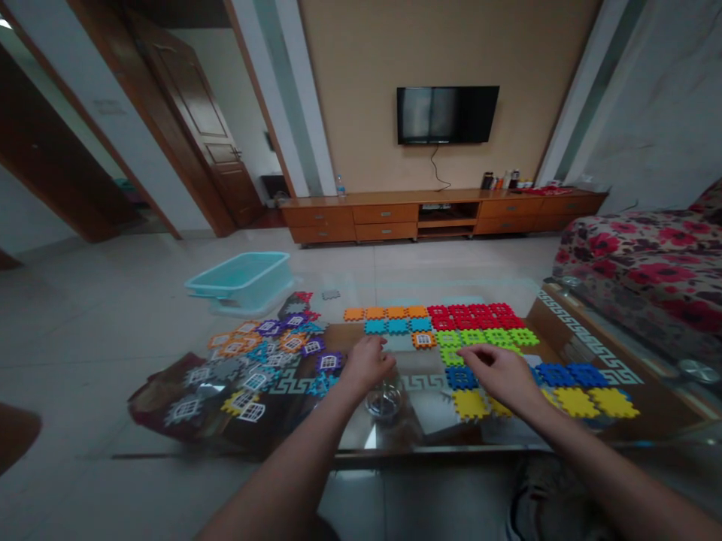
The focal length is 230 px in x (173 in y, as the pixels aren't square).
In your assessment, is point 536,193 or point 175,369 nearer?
point 175,369

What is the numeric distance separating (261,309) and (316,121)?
1808 mm

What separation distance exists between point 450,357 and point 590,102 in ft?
8.082

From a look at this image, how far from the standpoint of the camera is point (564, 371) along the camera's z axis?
0.400 metres

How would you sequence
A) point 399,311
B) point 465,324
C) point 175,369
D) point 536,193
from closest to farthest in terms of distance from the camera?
1. point 465,324
2. point 399,311
3. point 175,369
4. point 536,193

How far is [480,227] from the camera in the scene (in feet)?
5.926

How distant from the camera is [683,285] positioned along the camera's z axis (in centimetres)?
61.8

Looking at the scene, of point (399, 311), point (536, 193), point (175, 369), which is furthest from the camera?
point (536, 193)

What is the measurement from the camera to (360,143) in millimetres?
1843

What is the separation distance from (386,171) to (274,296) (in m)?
1.771

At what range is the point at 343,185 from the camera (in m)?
2.062

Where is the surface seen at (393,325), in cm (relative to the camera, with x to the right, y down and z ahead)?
(8.4, 18.2, 57.5)

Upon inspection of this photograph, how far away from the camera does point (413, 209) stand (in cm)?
176.8

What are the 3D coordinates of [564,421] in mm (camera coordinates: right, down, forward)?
(229, 225, 232)

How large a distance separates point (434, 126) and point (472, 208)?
10.842 feet

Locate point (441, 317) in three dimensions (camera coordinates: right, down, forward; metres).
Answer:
(0.210, 0.161, 0.582)

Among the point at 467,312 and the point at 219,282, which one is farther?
the point at 219,282

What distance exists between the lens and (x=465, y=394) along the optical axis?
38.4 centimetres

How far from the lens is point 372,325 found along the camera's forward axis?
0.586 metres

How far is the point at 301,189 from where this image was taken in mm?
2086

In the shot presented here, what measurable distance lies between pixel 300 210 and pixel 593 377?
2046mm

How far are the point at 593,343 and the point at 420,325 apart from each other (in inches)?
15.13

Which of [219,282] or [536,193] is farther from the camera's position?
[536,193]
